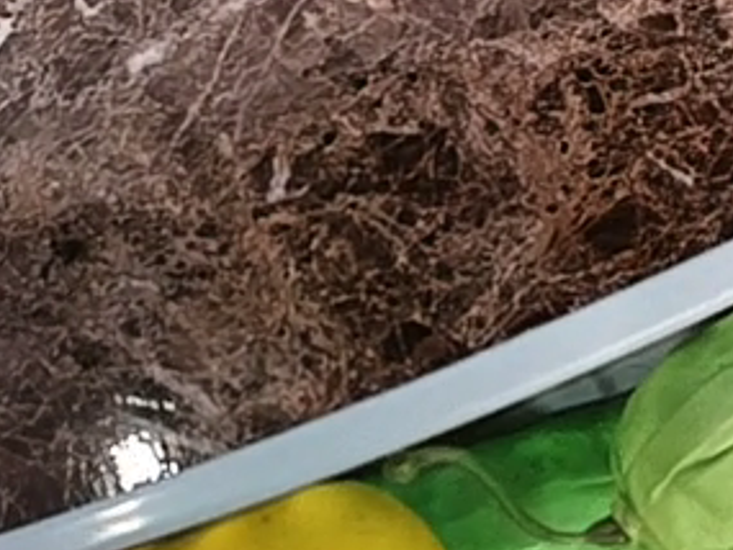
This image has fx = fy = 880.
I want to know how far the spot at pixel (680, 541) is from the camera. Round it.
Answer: 4 inches.
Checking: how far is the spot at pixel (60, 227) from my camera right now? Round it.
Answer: 7 inches.
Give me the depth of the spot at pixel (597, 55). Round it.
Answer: 7 inches.
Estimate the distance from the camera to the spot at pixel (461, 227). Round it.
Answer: 7 inches.
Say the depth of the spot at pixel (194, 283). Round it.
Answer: 7 inches.
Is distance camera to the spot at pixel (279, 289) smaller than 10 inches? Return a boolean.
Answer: True
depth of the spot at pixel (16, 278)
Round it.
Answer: 7 inches.
